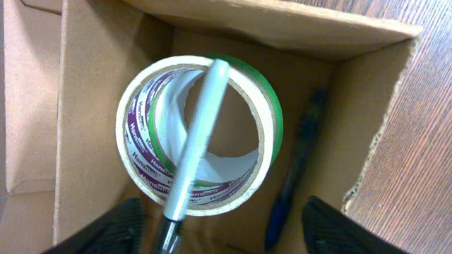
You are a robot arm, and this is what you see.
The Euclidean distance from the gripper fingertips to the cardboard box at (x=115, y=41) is 0.107m.
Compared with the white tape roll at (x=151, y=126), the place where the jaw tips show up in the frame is lower.
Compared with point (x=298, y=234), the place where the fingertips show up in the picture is higher.
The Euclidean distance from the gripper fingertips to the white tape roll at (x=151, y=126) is 0.080m.
